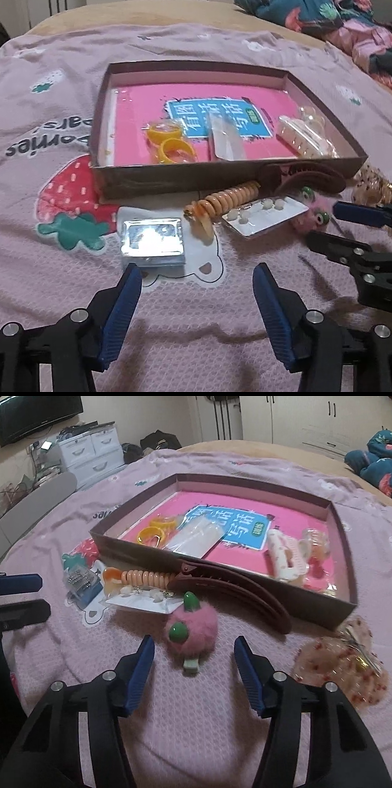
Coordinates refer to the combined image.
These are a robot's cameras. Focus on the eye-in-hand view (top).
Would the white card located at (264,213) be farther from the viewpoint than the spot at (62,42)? no
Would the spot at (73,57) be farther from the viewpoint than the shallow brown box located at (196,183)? yes
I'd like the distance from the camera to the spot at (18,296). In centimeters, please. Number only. 13.3
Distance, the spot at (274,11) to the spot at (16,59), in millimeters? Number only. 1171
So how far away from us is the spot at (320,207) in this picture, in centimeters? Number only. 18.7
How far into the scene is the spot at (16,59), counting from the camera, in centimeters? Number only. 39.7
